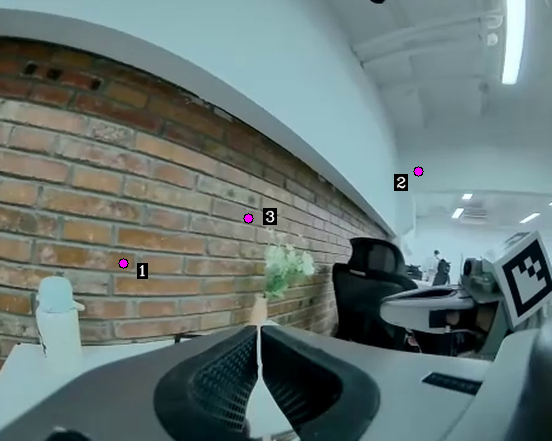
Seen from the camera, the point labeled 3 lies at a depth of 60.6 cm.
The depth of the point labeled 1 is 32.5 cm.
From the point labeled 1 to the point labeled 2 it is 311.7 cm.
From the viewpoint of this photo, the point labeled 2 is 222.2 cm away.
